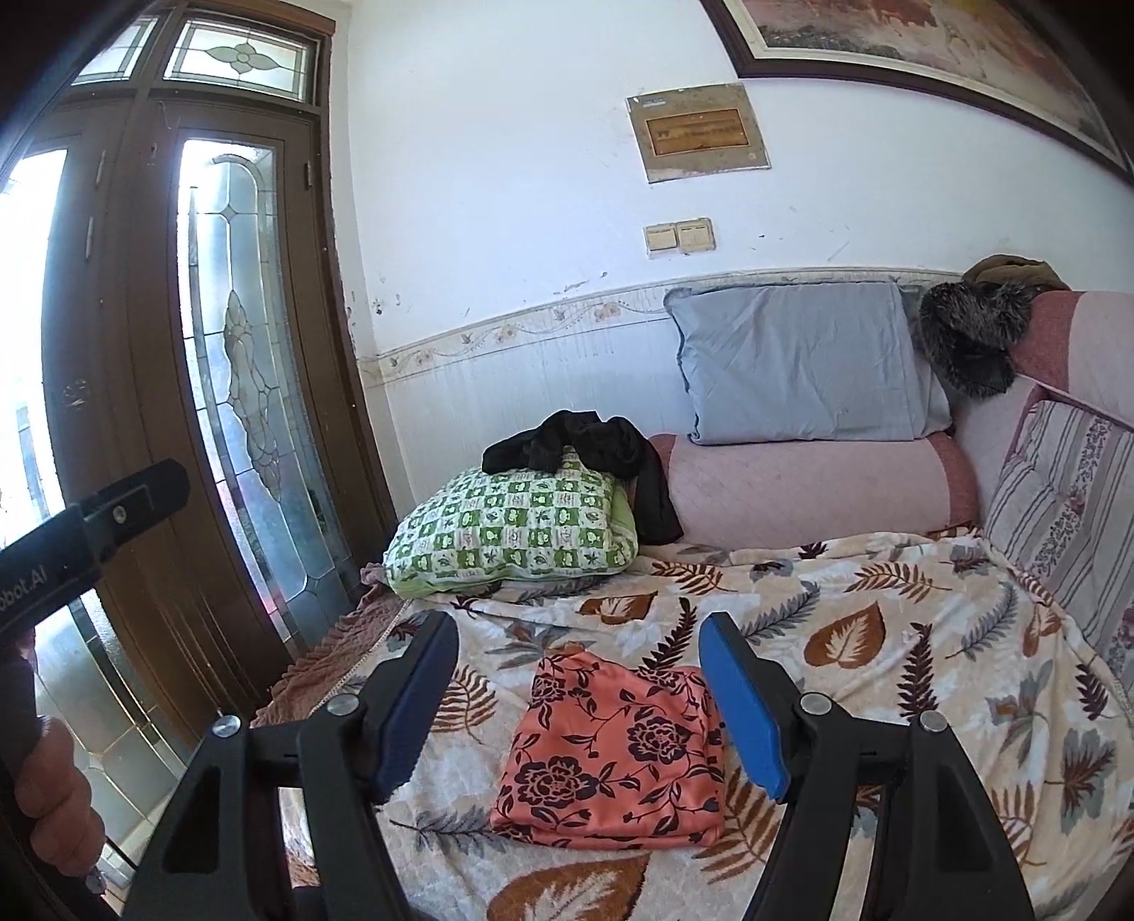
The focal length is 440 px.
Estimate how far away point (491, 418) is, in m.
1.275
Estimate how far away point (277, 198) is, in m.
0.859
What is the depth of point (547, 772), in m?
0.380
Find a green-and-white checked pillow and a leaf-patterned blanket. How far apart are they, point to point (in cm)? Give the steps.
Green-and-white checked pillow: at (533, 526), depth ≈ 81.3 cm
Leaf-patterned blanket: at (895, 625), depth ≈ 53.3 cm
Difference across the image ≈ 60.4 cm
Depth difference = 81.3 − 53.3 = 28.0 cm
Distance = √(difference across the image² + depth difference²) = √(60.4² + 28.0²) = 66.6 cm
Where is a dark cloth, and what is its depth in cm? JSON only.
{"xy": [616, 449], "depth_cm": 92.1}
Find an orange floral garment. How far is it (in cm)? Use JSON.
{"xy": [616, 753], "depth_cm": 40.6}
